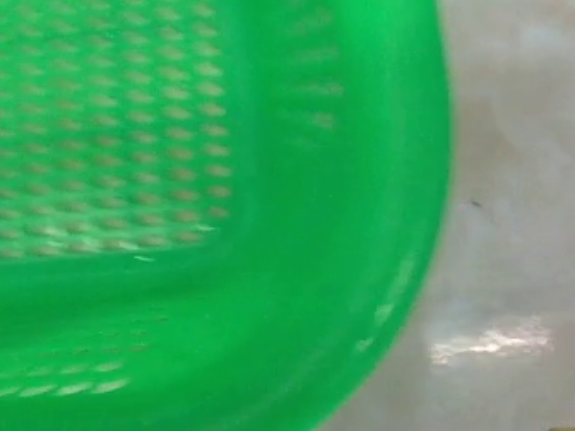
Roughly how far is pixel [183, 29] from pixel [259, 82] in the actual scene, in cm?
Somewhere around 3.2 centimetres.
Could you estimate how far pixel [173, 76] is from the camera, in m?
Looks like 0.216 metres.
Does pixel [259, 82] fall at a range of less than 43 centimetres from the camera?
Yes
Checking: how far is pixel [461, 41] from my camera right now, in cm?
Roughly 21.6 centimetres.
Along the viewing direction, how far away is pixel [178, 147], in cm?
About 21.3 centimetres from the camera.
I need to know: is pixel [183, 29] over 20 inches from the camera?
No
